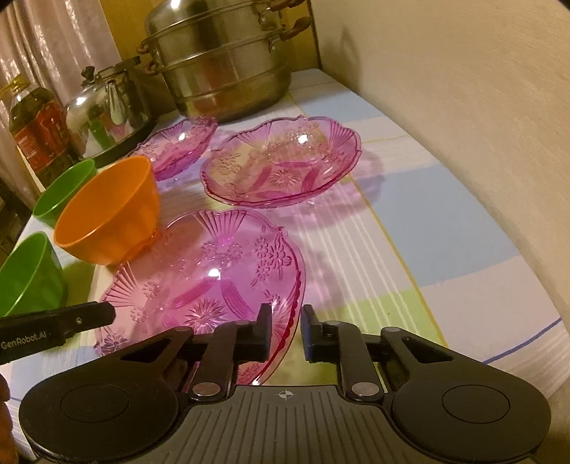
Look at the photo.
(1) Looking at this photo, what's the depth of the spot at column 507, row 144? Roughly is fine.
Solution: 18 cm
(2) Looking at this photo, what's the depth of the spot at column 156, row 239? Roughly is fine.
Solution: 25 cm
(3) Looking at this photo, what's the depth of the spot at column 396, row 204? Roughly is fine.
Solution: 26 cm
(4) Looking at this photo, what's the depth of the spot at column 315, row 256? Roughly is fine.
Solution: 24 cm
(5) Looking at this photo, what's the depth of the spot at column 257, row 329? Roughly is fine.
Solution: 9 cm
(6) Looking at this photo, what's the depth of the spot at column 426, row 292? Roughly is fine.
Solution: 19 cm
